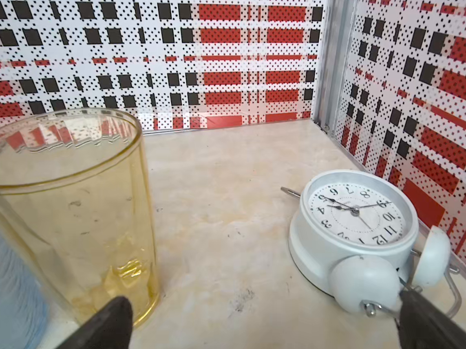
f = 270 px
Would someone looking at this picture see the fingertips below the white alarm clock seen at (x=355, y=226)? yes
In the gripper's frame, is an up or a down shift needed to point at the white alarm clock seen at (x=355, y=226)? down
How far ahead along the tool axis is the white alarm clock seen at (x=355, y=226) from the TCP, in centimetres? 13.4
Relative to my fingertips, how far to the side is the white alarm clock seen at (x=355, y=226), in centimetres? 8.2 right
